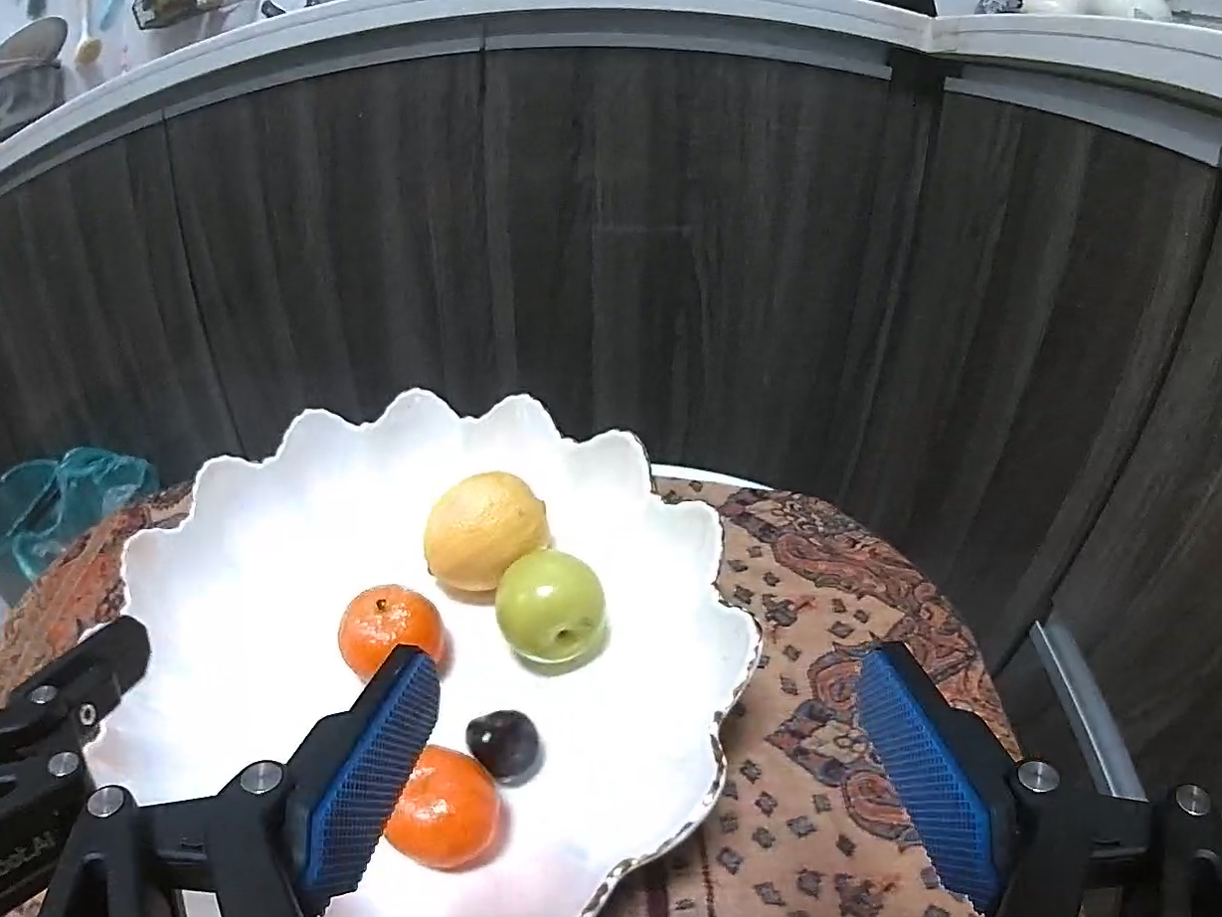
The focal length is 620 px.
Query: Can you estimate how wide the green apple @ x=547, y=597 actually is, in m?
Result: 0.047 meters
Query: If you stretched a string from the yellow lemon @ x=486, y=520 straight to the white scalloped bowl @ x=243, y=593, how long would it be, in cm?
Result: 13.8 centimeters
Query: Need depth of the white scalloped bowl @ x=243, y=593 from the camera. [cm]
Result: 25.6 centimeters
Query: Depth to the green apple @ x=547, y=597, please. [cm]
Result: 24.4 centimeters
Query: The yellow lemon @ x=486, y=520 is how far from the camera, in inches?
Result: 10.4 inches
